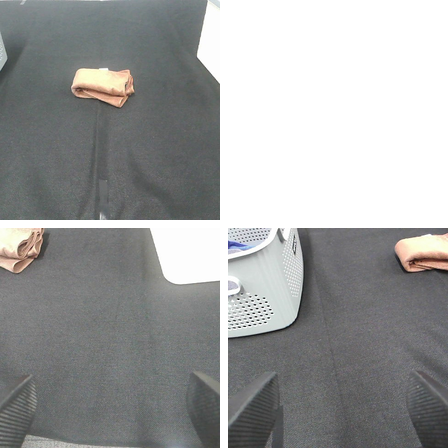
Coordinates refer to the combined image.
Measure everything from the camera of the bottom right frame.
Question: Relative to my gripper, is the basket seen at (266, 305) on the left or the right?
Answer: left

